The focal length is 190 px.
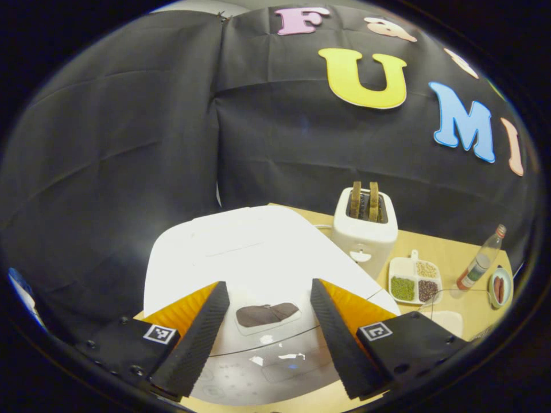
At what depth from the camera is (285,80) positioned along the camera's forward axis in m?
0.571

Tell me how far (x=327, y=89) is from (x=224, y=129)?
0.505 meters

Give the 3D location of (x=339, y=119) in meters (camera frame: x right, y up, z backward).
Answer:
(0.242, 0.368, -0.583)

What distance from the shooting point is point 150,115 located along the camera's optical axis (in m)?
0.513

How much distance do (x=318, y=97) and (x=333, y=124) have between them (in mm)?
135

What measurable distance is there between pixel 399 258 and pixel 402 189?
33.2 cm

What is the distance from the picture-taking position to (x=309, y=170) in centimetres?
72.8

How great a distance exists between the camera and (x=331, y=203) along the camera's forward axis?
29.83 inches

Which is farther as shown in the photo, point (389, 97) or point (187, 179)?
point (187, 179)

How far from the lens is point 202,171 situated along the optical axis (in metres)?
0.795

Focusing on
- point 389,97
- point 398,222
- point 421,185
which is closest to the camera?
point 389,97

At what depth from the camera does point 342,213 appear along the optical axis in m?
0.389

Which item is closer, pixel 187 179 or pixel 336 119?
pixel 336 119

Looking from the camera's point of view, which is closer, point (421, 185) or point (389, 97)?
point (389, 97)

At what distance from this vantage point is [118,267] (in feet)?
1.791

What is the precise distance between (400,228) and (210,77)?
118.2 centimetres

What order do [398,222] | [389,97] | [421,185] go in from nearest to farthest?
[389,97] < [421,185] < [398,222]

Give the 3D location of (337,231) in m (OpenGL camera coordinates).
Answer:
(0.124, -0.056, -0.350)

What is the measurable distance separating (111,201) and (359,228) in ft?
2.665

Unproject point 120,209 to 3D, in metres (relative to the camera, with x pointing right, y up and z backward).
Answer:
(-0.610, -0.007, -0.530)

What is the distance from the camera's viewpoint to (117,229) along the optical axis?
0.532m

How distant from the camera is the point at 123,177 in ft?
1.687

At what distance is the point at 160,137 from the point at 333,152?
2.277 feet
